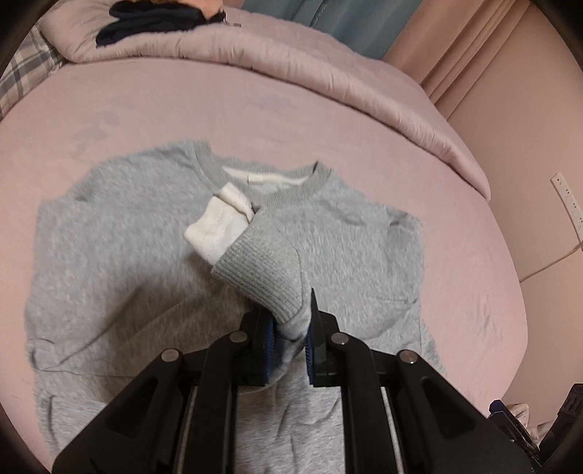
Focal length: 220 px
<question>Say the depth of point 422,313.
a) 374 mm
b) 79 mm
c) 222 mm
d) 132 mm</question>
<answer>c</answer>
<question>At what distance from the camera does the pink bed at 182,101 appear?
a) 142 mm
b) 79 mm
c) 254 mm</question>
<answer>c</answer>
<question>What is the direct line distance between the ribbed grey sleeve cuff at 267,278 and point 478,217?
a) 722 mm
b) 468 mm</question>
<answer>a</answer>
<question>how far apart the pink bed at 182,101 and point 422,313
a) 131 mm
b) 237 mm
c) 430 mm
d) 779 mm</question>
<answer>c</answer>
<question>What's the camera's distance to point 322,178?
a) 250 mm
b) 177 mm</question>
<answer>a</answer>
